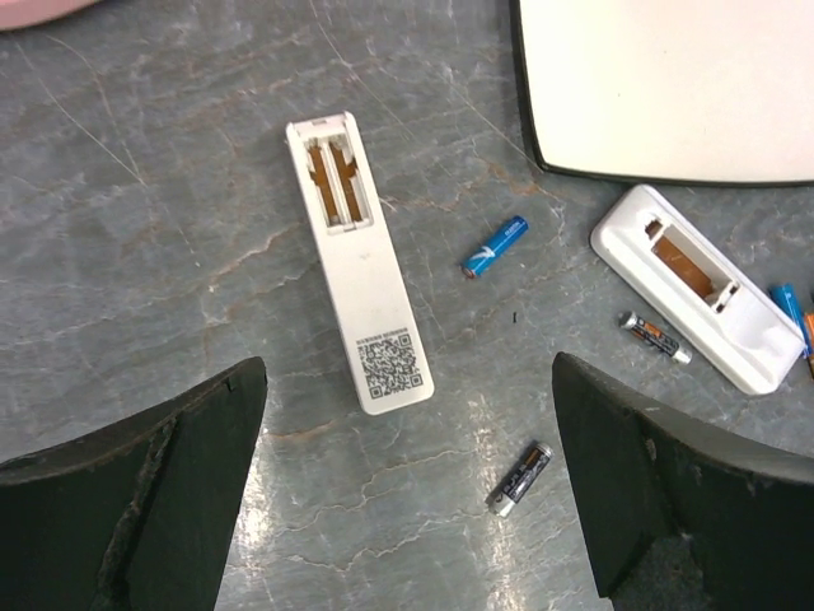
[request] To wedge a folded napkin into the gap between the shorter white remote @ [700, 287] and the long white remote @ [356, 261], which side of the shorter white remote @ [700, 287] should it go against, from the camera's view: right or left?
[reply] left
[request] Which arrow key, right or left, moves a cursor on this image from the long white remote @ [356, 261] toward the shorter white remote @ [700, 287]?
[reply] right
